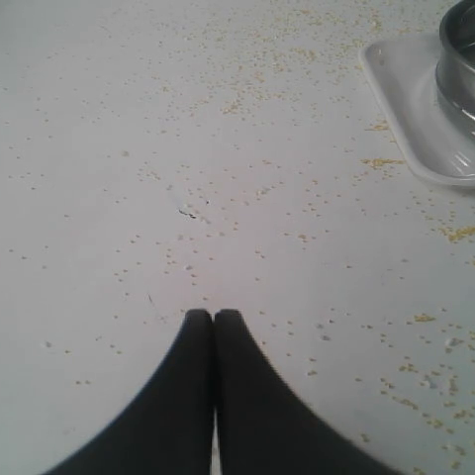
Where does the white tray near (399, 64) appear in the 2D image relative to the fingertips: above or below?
In the 2D image, the white tray near (399, 64) is above the fingertips.

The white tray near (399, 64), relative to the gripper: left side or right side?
That's right.

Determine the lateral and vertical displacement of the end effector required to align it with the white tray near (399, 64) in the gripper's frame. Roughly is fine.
Shift 0.16 metres right and 0.05 metres up.

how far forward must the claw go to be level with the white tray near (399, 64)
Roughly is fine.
Something like 0.34 metres.

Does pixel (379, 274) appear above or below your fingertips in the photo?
Pixel (379, 274) appears above the fingertips in the photo.

